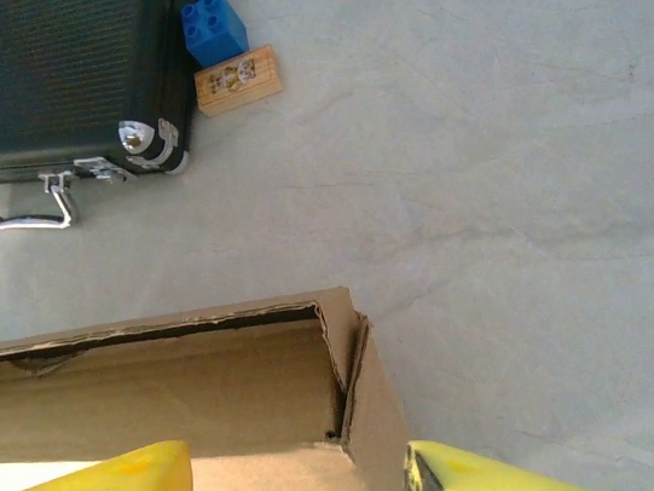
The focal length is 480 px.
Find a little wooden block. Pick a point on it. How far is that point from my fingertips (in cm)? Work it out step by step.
Where the fingertips would meet: pixel (297, 466), depth ≈ 9.3 cm
Little wooden block: pixel (237, 80), depth ≈ 32.8 cm
Forward = object depth − fingertip depth = 32.8 − 9.3 = 23.5 cm
Right of the fingertips ≈ -3.7 cm
Down from the fingertips ≈ -17.8 cm
Distance = √(forward² + right² + down²) = √(23.5² + (-3.7)² + (-17.8)²) = 29.7 cm
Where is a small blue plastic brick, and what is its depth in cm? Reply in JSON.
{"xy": [210, 26], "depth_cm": 30.7}
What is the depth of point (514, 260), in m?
0.27
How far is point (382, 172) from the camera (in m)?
0.30
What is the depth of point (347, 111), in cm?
31.3
